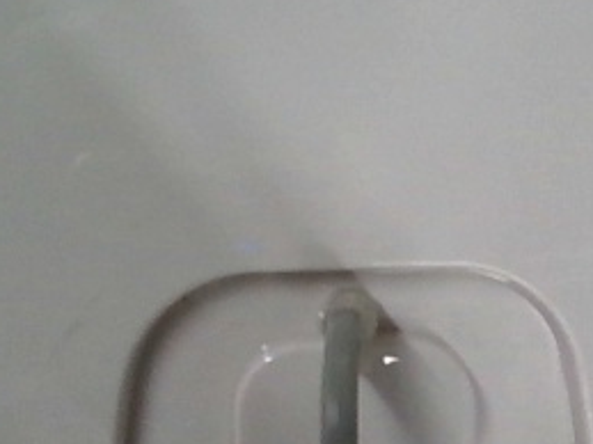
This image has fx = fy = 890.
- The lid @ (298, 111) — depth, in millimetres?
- 181 mm
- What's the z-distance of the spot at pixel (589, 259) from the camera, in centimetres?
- 18.2 cm
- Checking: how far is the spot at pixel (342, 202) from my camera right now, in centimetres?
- 18.2 cm
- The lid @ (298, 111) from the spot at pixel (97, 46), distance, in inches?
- 1.6 in
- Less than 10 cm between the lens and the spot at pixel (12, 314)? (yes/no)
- no
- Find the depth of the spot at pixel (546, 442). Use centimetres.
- 18.2 cm
